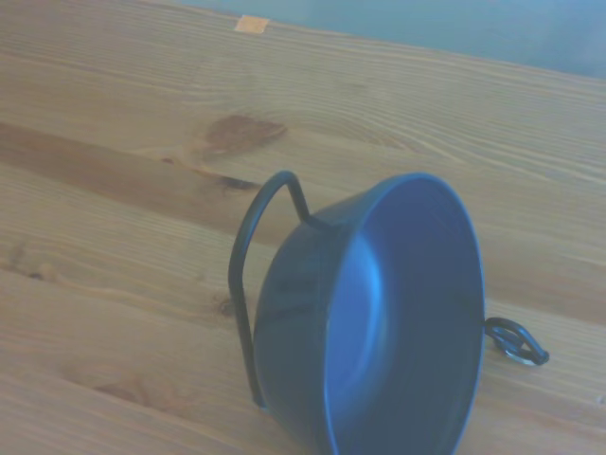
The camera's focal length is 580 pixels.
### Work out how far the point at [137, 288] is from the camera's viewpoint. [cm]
32.0

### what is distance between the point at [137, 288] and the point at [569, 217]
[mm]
241

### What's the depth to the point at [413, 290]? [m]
0.293

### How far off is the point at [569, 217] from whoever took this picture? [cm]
32.4

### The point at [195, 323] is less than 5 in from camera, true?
No

